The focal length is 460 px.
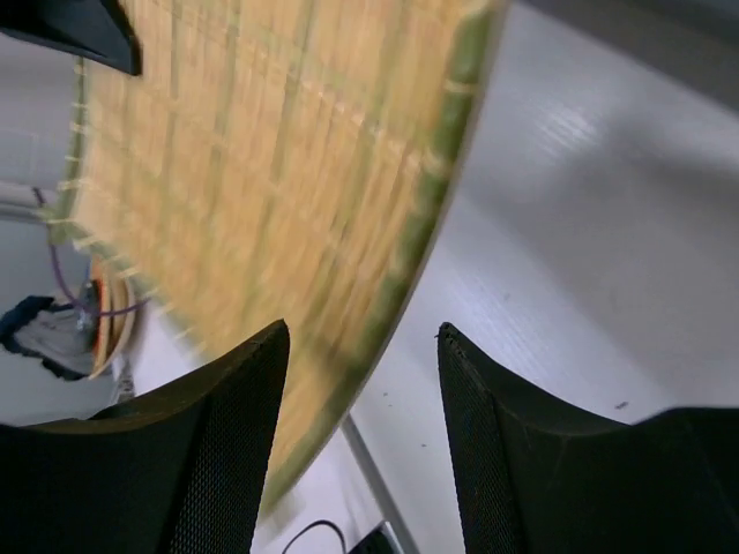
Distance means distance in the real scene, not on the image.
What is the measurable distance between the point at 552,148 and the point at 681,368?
158 mm

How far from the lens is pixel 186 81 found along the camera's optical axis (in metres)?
0.18

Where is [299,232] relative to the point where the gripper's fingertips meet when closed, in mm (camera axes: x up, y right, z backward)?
(34, -22, -10)

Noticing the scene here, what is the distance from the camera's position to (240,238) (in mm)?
179

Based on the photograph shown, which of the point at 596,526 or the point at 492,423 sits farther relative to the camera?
the point at 492,423

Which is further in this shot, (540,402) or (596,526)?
(540,402)

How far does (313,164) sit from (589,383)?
0.22 m

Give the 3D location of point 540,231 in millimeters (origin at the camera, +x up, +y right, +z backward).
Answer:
(29, 110, -308)

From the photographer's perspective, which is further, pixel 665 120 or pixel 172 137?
pixel 665 120

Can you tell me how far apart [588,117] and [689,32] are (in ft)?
0.21

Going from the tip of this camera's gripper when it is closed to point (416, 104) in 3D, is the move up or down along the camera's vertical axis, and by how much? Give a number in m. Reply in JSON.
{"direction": "up", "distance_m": 0.066}

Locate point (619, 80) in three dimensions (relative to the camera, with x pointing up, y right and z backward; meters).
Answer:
(0.120, 0.149, -0.279)

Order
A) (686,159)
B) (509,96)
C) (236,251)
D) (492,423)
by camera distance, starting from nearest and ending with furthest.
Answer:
(492,423), (236,251), (686,159), (509,96)

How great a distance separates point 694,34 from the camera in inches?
9.76

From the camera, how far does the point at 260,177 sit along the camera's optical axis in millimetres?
167

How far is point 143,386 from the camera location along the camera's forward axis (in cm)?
86.4

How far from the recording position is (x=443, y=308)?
361mm

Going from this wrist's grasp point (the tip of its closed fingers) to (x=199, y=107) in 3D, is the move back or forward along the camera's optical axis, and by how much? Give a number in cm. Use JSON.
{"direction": "forward", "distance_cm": 2.9}

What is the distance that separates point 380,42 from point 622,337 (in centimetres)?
22.2

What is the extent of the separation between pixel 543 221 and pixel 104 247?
10.45 inches

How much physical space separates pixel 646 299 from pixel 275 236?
8.38 inches

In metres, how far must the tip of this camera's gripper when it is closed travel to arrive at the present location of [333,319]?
0.01

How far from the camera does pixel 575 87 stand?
0.30m

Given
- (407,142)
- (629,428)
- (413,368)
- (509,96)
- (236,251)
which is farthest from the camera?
(413,368)

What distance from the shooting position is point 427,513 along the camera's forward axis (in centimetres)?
35.3

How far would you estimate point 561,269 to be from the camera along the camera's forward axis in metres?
0.29

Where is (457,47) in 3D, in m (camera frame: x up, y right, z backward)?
(0.056, 0.019, -0.112)
